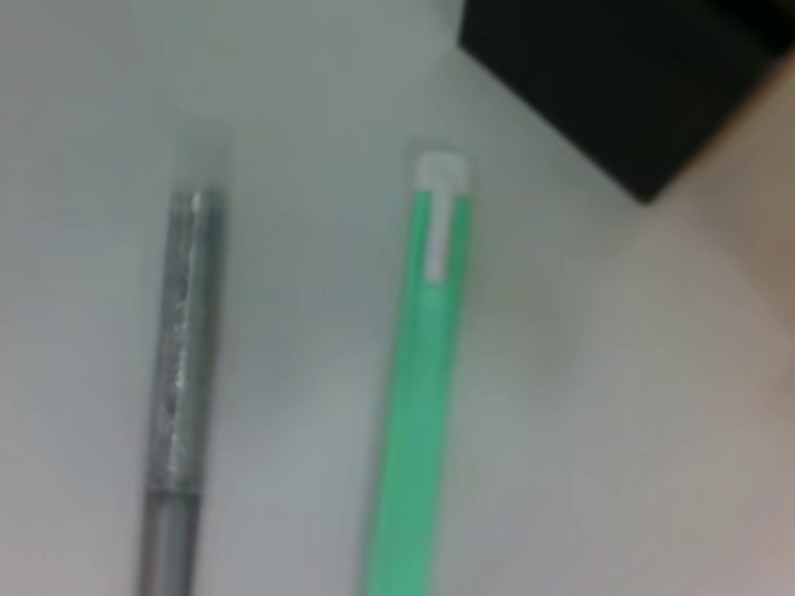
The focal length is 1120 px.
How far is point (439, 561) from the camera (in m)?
0.280
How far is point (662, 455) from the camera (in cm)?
28.6
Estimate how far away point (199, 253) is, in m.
0.303
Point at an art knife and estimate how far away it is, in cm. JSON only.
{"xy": [415, 387], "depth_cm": 29.0}
